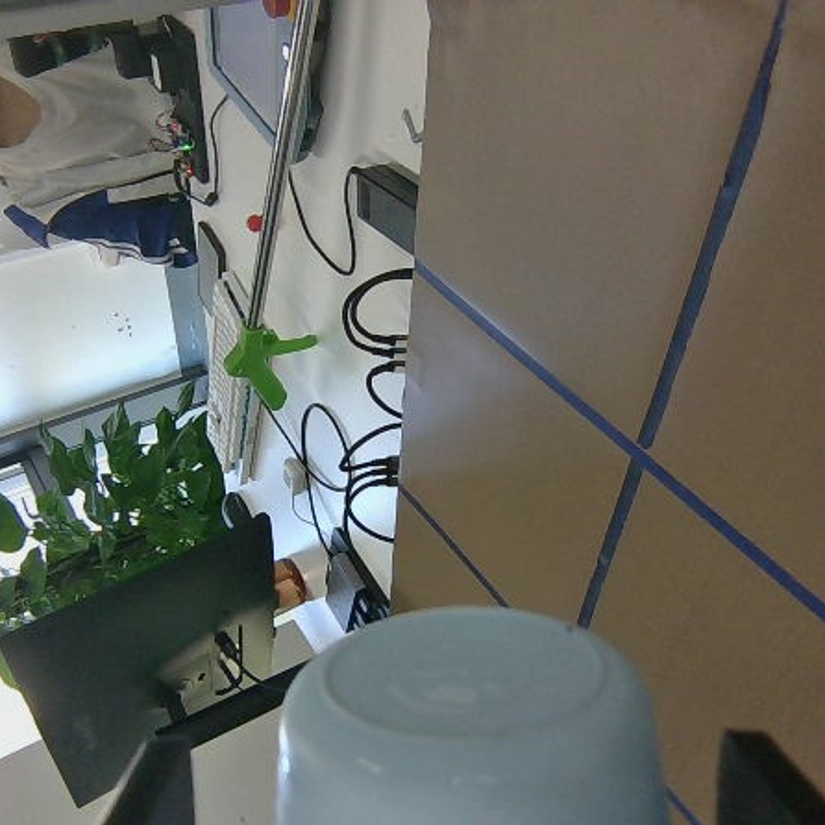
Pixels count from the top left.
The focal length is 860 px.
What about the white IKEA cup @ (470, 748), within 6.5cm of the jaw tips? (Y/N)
Y

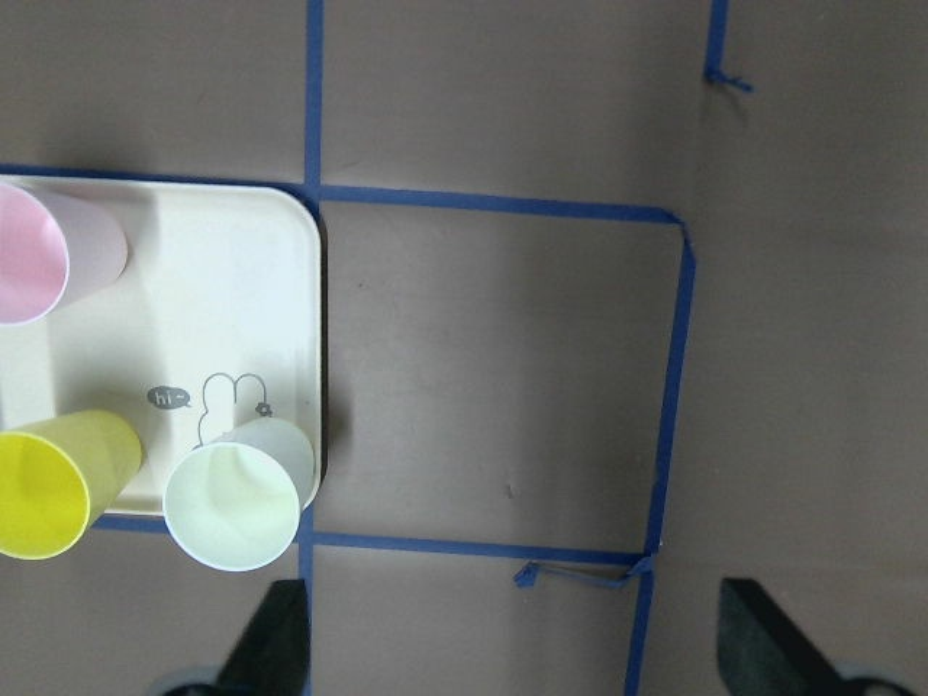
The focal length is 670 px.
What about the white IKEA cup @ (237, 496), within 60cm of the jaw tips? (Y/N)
Y

